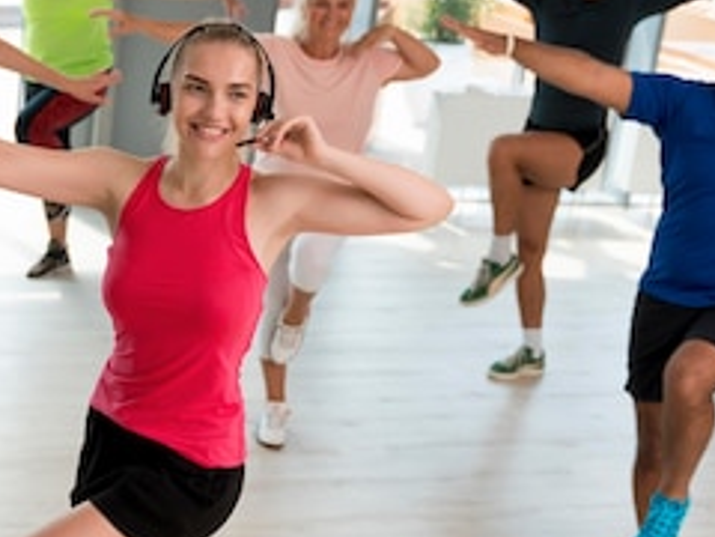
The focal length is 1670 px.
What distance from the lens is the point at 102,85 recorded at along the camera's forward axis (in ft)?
12.6

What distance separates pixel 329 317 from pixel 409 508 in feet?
5.94

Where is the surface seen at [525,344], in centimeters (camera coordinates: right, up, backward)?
(62, -28, -636)

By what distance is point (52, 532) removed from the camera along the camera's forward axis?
2.76 m

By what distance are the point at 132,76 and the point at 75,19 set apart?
1631 mm

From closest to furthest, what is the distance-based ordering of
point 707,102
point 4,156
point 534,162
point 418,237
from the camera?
point 4,156, point 707,102, point 534,162, point 418,237

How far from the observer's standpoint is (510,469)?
545 centimetres

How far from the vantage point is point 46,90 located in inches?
261

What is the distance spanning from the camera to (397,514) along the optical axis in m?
4.94

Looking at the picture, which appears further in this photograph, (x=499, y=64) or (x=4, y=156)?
(x=499, y=64)

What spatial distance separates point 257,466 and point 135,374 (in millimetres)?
2311

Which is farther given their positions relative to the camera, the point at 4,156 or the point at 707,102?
the point at 707,102

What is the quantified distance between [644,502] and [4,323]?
8.33 ft

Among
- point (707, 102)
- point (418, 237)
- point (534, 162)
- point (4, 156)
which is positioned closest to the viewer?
point (4, 156)

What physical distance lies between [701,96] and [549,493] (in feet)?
5.07

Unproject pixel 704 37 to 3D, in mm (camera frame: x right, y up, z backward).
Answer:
(1898, 1274, -9627)

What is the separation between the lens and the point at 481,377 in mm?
6271

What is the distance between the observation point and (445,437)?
563 centimetres

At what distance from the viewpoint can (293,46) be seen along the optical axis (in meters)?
4.93

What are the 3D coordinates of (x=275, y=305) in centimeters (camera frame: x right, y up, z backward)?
(-26, -12, -535)

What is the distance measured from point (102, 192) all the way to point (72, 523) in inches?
22.5

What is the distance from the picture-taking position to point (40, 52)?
6.48 meters
